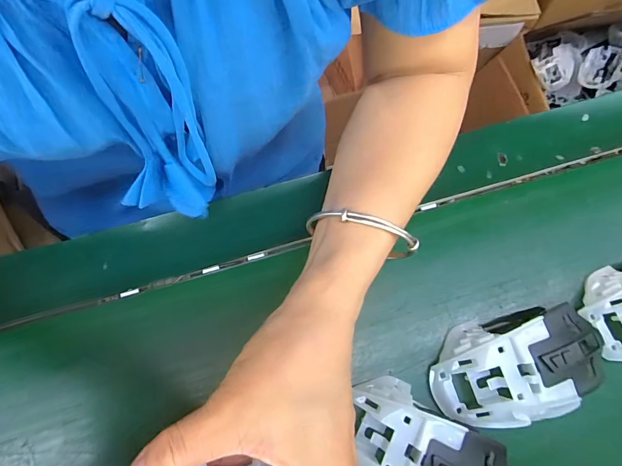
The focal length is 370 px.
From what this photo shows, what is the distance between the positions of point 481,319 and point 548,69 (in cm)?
69.1

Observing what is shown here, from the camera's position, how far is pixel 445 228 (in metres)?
0.291

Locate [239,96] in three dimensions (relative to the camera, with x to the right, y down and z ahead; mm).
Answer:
(-42, -81, 216)

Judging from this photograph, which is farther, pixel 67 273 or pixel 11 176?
pixel 11 176

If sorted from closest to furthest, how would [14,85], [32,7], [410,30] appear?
[32,7] < [14,85] < [410,30]

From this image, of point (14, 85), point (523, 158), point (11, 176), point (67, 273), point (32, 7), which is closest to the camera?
point (32, 7)

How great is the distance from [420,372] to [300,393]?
0.134 meters

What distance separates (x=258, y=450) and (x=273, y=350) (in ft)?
0.133

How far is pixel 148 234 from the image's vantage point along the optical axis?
0.915 ft

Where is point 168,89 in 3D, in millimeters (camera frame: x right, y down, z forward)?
(-75, -75, 191)

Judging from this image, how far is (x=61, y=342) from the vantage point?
0.915 feet

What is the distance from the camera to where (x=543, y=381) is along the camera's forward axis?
0.221m

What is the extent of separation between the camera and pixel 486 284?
0.276 metres

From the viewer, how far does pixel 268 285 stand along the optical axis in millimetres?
320

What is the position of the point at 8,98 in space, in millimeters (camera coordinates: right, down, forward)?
(-142, -64, 172)

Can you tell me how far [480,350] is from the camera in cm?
23.3

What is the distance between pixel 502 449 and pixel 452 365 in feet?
0.179

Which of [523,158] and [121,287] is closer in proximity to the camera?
[121,287]

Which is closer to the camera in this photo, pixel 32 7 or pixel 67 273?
pixel 32 7

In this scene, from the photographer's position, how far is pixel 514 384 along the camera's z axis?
225 millimetres

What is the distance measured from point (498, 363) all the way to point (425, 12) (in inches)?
8.37

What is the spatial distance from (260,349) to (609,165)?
13.16 inches

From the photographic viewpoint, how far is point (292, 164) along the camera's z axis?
0.429 metres
